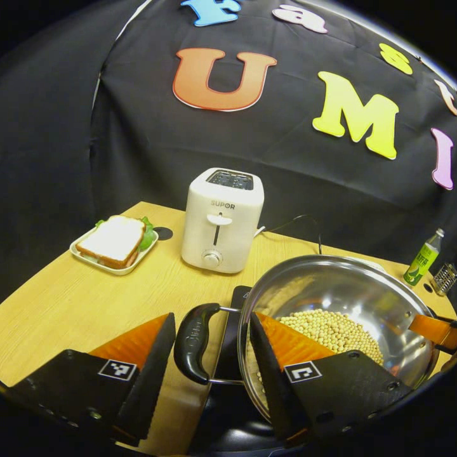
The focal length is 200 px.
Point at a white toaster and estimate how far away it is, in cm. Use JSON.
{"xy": [225, 192], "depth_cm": 28.6}
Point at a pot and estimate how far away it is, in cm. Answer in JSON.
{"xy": [330, 283], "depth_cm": 21.7}
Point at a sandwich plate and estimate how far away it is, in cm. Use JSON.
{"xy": [82, 258], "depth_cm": 27.2}
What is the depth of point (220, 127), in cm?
50.4
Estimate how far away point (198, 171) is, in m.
0.564
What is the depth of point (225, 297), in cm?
29.9
